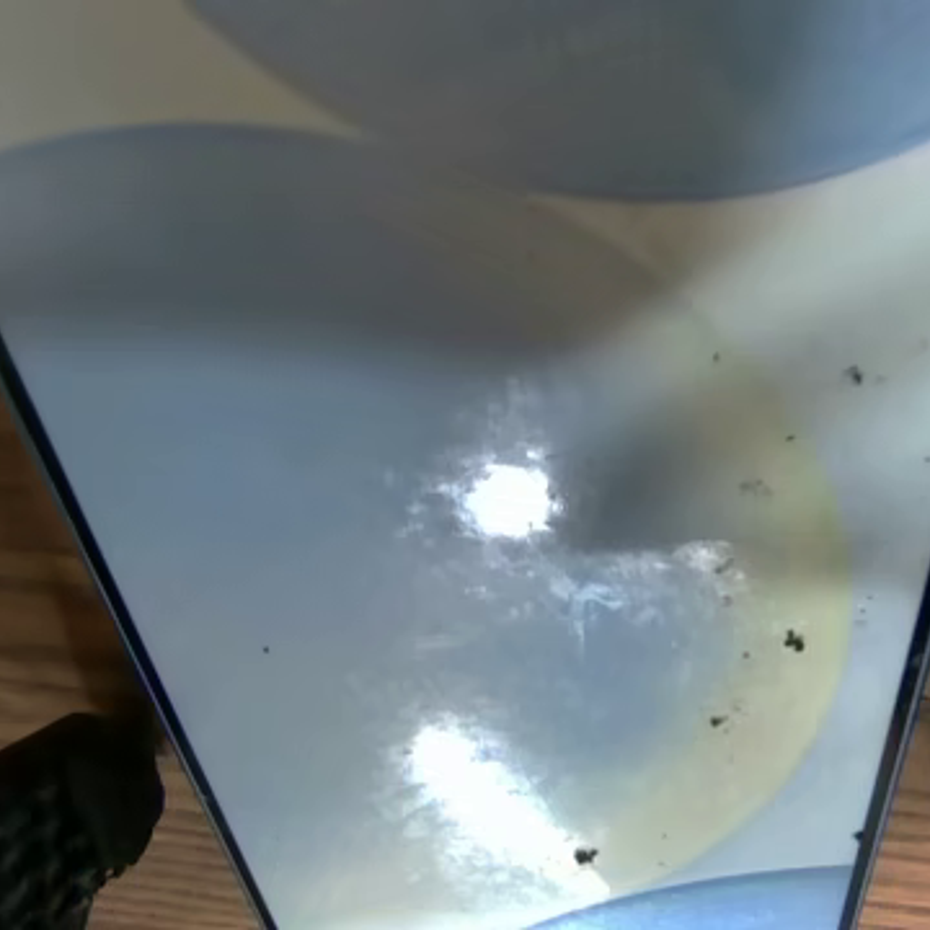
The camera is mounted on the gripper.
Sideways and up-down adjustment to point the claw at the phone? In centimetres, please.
0.2 cm to the left; 5.5 cm up
